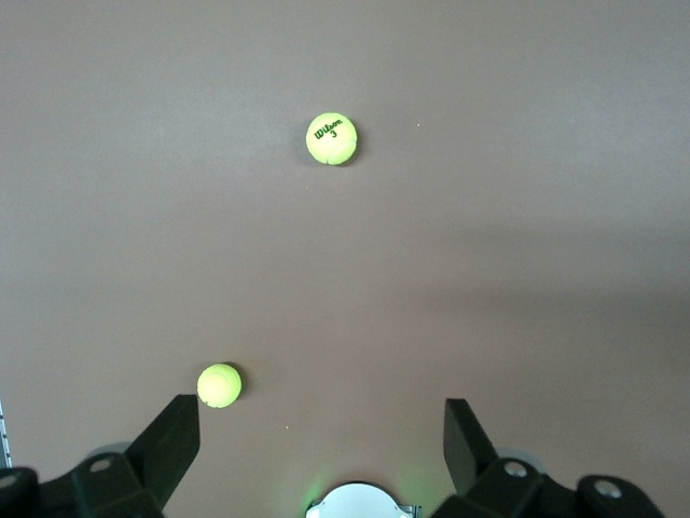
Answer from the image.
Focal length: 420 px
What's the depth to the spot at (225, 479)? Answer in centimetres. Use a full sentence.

The spot at (225, 479) appears at a camera distance of 75 cm.

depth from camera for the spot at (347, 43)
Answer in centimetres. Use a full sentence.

The z-distance from the camera to the spot at (347, 43) is 58 cm.

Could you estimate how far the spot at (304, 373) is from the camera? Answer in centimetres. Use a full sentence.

The spot at (304, 373) appears at a camera distance of 69 cm.

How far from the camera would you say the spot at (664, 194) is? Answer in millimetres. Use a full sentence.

The estimated depth of the spot at (664, 194) from the camera is 591 mm.

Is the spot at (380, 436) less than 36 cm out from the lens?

Nope

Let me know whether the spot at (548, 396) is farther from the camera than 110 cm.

Nope

